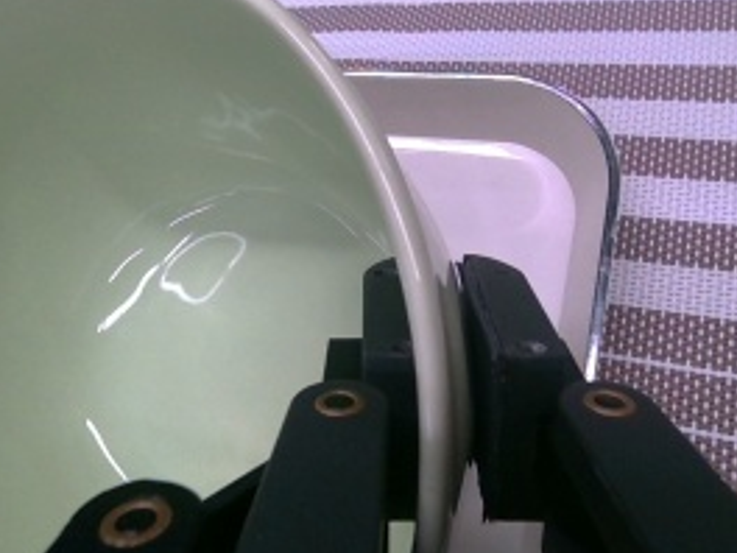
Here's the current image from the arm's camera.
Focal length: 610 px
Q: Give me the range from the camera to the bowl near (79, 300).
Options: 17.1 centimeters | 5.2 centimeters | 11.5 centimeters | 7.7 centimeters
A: 17.1 centimeters
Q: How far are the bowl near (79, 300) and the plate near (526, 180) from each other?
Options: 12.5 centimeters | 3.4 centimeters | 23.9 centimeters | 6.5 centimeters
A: 12.5 centimeters
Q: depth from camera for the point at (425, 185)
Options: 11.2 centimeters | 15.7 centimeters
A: 15.7 centimeters
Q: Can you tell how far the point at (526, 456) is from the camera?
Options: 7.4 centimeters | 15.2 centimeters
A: 7.4 centimeters
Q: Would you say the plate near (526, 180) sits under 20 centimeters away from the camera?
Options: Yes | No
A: Yes
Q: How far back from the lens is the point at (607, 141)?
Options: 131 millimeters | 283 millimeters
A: 131 millimeters
